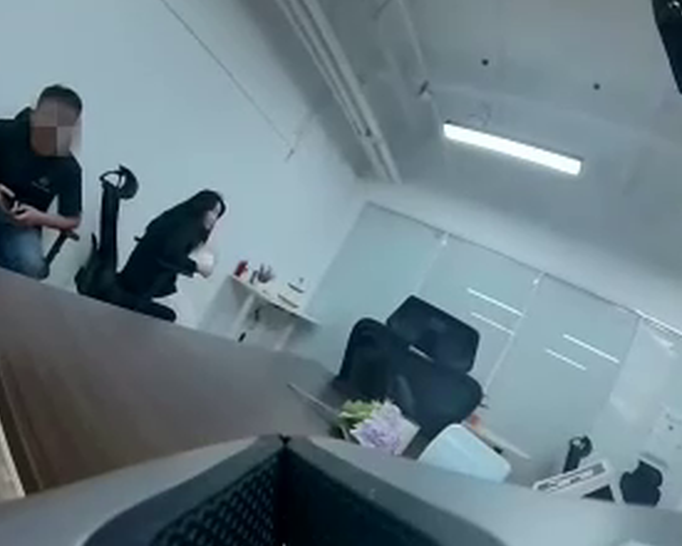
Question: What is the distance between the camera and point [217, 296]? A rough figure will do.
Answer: I'd say 352cm.

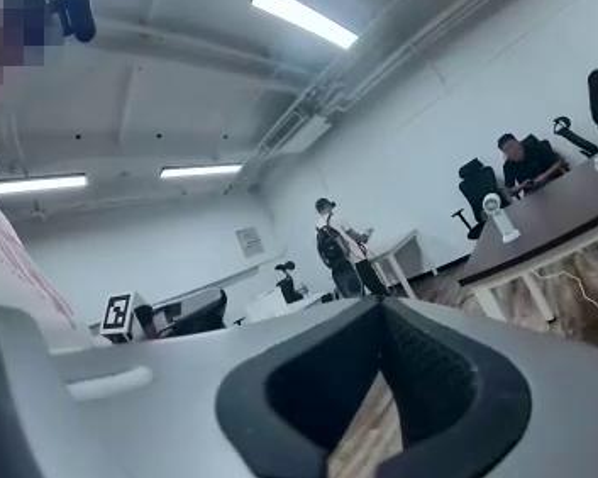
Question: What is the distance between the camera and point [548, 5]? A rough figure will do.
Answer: I'd say 119cm.

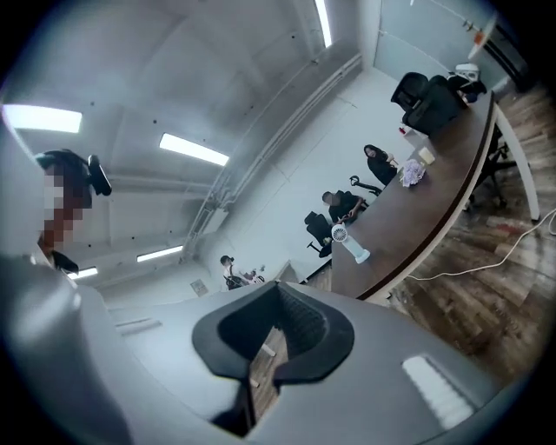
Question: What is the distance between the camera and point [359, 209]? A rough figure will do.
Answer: I'd say 196cm.

